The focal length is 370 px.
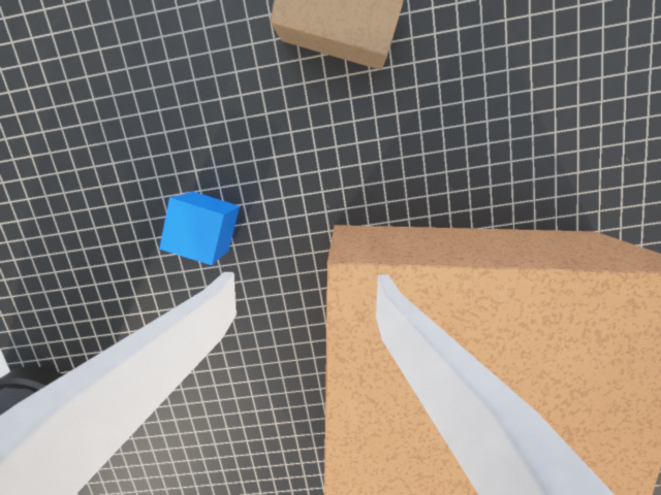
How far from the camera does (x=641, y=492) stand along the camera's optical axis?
0.208 m

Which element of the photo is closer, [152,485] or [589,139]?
[589,139]

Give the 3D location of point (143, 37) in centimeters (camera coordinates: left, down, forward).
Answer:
(12.4, -14.0, 24.5)

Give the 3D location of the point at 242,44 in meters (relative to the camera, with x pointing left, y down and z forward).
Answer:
(0.058, -0.134, 0.243)

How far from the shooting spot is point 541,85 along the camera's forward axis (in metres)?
0.241

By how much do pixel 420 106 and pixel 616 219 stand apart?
0.160 m

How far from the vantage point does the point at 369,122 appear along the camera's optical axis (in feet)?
0.826

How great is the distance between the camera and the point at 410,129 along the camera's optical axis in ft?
0.826

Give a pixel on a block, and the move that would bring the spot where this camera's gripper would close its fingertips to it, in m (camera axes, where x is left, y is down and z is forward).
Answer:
(198, 227), offset (0.075, -0.034, 0.083)

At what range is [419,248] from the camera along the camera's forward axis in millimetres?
212

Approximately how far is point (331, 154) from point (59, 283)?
9.41 inches

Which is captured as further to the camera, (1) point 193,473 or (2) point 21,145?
(1) point 193,473

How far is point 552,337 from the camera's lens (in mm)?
186

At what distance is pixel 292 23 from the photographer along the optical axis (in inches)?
7.98

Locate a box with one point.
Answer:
(515, 321)

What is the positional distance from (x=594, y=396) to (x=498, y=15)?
230 millimetres

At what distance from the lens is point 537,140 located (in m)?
0.250

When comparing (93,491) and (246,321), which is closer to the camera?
(246,321)

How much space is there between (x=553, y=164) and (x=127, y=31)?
0.300 meters
